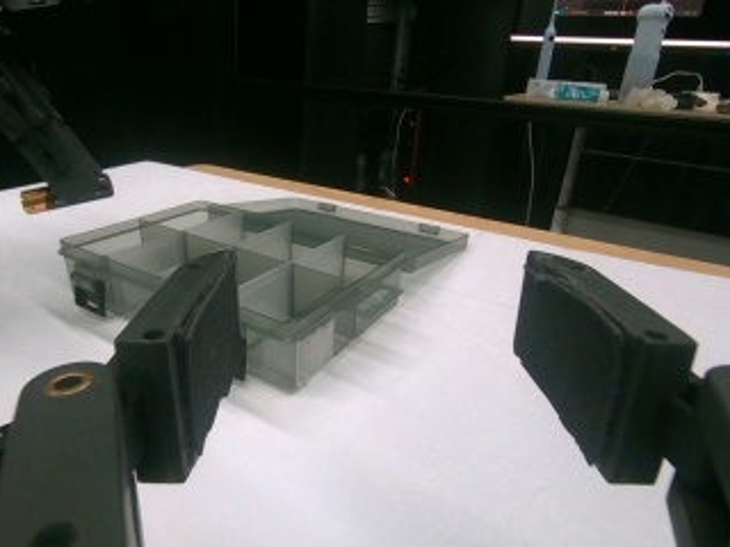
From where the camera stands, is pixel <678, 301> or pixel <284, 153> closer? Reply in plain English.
Pixel <678, 301> is nearer.

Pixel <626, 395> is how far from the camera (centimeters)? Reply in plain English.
It's about 7.5 cm away.

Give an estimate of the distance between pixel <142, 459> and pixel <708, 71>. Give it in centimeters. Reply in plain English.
Estimated: 197.1 cm.

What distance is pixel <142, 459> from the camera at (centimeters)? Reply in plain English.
That's 7.4 cm.

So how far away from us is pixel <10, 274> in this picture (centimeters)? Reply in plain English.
Depth: 35.8 cm.

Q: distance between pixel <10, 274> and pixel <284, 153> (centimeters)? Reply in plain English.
Estimated: 127.1 cm.

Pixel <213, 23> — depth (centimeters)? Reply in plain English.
Approximately 148.2 cm.

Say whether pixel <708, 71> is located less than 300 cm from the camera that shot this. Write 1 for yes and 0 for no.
1

